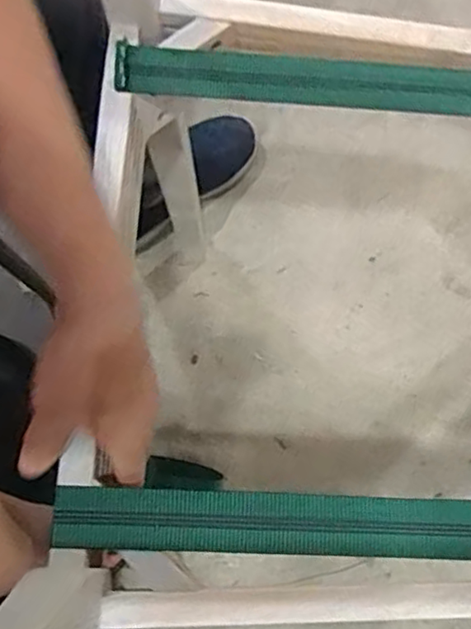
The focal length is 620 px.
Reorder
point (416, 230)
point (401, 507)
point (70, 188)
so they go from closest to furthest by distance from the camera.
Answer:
1. point (70, 188)
2. point (401, 507)
3. point (416, 230)

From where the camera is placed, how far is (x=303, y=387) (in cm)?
89.4

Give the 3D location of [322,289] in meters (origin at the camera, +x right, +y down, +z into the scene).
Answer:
(0.135, -0.032, 0.954)

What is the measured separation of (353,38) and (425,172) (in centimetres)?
48.5

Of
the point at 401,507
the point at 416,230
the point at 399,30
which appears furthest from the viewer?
the point at 416,230

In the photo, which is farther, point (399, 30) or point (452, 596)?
point (399, 30)

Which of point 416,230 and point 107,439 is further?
point 416,230

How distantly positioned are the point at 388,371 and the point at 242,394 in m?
0.218

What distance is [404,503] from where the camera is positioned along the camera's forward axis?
0.414 metres

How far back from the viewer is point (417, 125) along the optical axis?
3.484ft

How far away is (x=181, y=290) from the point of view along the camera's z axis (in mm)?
975

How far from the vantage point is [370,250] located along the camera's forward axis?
0.976m

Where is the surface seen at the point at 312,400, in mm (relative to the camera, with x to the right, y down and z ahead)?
(113, 128, 884)

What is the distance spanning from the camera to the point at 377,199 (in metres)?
1.008

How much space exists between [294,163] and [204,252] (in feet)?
0.693

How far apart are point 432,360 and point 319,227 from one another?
10.91 inches

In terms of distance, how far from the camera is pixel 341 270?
3.172ft

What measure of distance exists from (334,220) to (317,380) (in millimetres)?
266

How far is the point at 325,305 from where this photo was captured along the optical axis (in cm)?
94.3

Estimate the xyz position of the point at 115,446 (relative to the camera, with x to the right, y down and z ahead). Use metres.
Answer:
(-0.080, 0.090, 0.415)

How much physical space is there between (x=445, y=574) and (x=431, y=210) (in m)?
0.703

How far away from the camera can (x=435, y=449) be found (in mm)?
832

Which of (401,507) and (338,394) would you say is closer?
(401,507)
